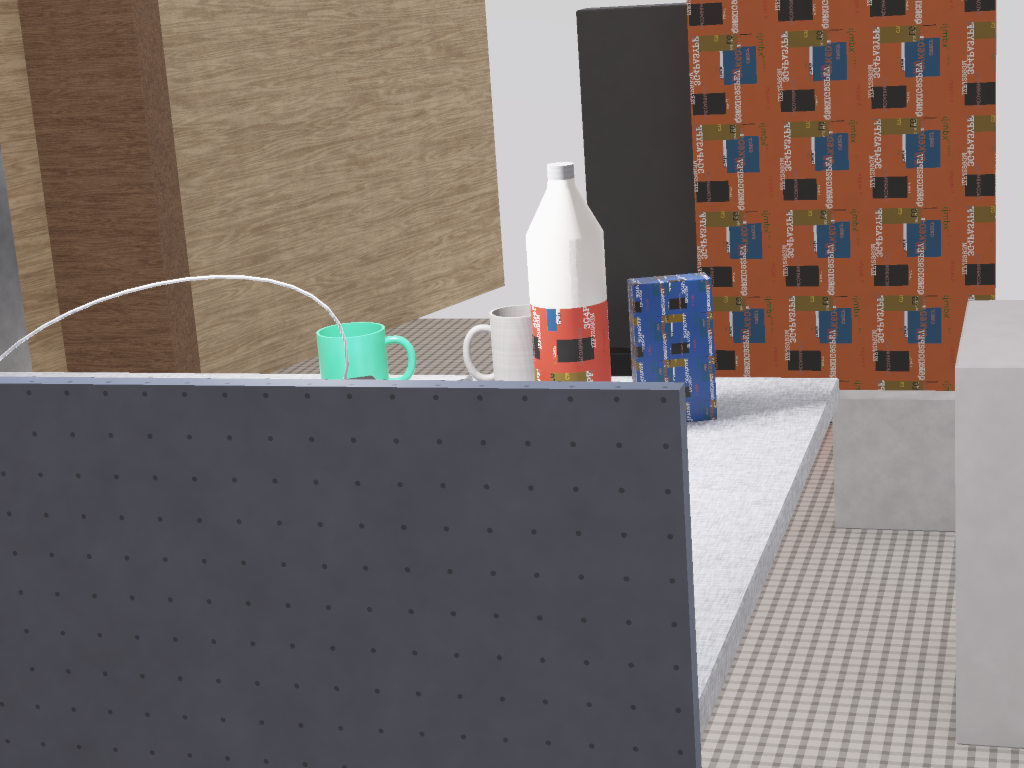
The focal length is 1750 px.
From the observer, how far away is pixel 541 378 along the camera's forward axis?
200.0cm

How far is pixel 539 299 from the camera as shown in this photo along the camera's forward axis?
1.972 m

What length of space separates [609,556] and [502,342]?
0.959m

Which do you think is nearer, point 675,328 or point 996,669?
point 675,328

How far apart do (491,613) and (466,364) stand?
3.127 feet

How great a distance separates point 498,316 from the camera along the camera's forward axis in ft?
7.083

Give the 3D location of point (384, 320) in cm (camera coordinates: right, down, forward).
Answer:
(-50.0, -24.9, 687.1)

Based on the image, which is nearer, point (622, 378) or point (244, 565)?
point (244, 565)

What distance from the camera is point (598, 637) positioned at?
124.1 centimetres

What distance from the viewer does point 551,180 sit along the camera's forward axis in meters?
1.957

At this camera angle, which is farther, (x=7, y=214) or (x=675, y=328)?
(x=7, y=214)

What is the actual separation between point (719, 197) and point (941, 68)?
72.6 cm

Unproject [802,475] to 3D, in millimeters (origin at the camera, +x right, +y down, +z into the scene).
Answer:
(309, 97, 1863)

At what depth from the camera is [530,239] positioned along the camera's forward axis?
196.4cm

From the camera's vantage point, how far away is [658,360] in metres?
2.020

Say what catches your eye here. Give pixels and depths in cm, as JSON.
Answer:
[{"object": "bottle", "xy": [567, 285], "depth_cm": 195.3}]

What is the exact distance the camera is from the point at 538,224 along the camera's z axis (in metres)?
1.959

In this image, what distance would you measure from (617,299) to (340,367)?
3.324 metres
